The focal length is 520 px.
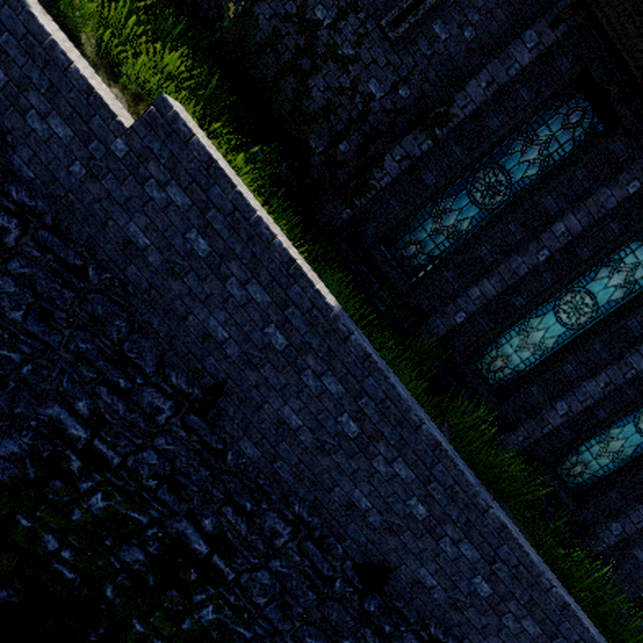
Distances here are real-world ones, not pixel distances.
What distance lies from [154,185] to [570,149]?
7757 mm

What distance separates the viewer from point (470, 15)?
10239 millimetres

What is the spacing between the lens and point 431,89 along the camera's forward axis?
1050 centimetres

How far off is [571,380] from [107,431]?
8.75 m

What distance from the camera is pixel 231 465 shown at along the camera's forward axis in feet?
23.4

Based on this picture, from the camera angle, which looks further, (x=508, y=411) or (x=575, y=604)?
(x=508, y=411)

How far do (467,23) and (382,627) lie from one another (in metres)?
10.5

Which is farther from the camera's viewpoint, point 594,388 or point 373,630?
point 594,388

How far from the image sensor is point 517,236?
10336 millimetres

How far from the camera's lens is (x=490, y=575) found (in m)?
6.77

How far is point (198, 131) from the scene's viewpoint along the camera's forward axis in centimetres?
697

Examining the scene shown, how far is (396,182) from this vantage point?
10.6m

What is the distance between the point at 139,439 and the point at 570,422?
8483 mm

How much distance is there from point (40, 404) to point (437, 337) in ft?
23.1

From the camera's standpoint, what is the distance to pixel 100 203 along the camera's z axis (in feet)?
23.0

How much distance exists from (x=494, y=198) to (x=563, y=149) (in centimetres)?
151

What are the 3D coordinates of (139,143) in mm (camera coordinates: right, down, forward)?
(-2147, -2077, 6823)

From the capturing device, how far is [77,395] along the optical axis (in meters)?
7.11

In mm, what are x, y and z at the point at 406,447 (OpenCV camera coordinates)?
(1143, 1697, 6745)

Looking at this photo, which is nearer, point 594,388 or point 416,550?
point 416,550

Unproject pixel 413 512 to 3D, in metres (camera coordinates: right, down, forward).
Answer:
(1.27, 2.65, 6.84)
